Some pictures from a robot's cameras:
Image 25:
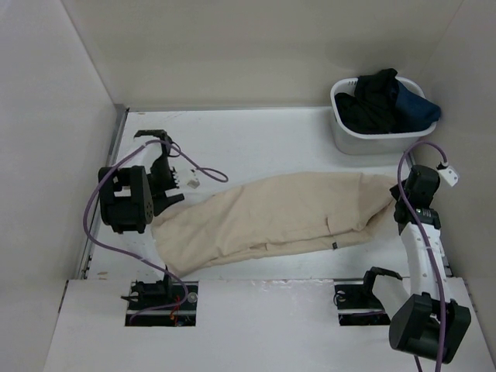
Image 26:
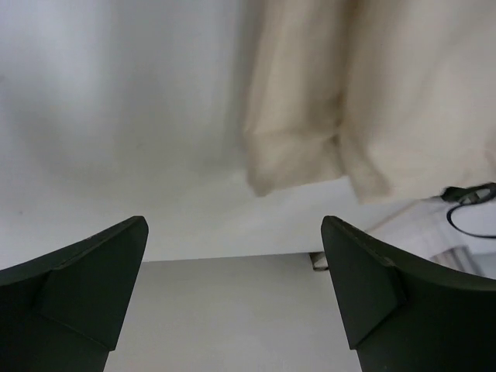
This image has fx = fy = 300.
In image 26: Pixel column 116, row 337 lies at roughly 11.8 cm from the camera.
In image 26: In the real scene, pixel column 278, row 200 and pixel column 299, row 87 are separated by 11.4 cm, point to point.
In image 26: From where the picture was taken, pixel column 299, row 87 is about 14.7 cm away.
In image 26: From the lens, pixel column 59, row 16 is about 10.0 cm away.
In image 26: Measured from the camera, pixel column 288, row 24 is 11.8 cm away.
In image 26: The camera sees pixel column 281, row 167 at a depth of 19.7 cm.
